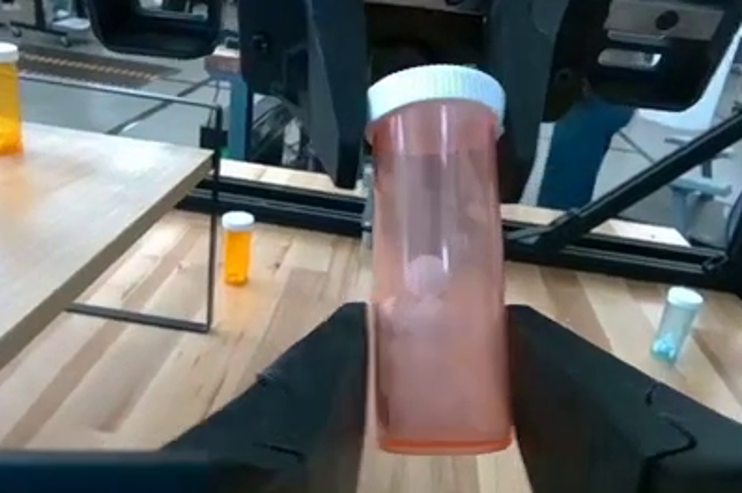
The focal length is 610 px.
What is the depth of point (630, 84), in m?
0.18
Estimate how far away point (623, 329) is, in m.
0.57
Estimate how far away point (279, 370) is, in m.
0.08
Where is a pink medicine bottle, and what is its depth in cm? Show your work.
Location: (438, 323)
Edges: (434, 66), (442, 452)
Size in pixels = √((442 - 434)² + (452 - 66)²) = 386 px
Actual size ≈ 6.9 cm
Distance from the camera = focal length · actual size / size in pixels = 610 · 6.9 / 386 = 10.9 cm
